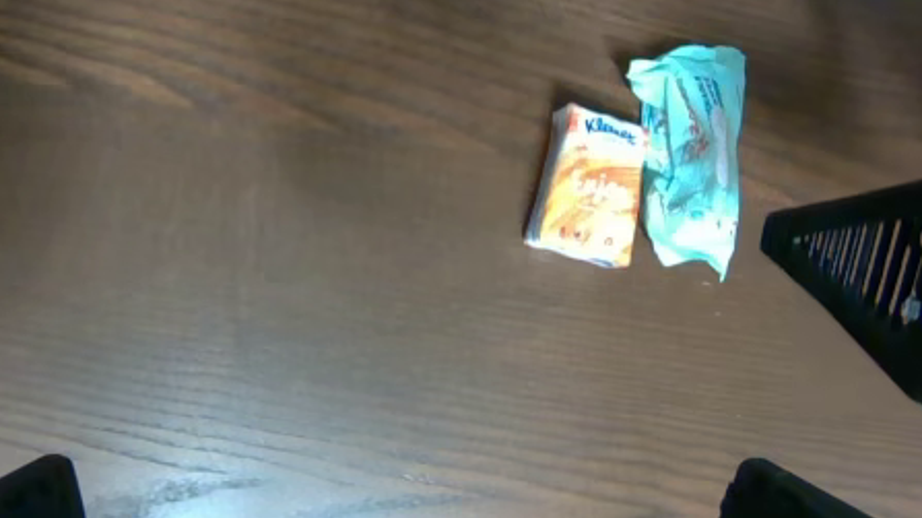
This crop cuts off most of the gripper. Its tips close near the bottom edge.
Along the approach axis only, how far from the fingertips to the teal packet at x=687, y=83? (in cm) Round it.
27
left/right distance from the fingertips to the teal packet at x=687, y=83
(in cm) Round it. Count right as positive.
+14
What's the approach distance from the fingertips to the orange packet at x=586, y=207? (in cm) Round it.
24
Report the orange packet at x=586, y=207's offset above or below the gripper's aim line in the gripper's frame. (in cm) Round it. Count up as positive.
-5
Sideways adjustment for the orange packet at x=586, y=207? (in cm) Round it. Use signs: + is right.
+9
